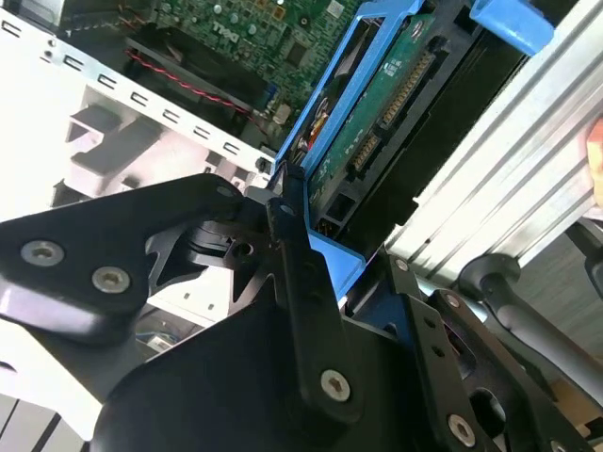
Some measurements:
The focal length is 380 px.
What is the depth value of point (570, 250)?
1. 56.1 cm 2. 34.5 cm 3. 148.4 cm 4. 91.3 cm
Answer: 3.
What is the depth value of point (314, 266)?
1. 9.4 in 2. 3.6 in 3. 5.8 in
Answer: 2.
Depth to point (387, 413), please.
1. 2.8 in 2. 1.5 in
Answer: 1.
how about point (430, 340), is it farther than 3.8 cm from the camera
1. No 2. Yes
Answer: 2.
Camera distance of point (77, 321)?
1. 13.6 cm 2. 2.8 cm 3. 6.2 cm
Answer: 3.
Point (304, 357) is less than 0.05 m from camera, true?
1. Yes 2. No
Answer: 2.
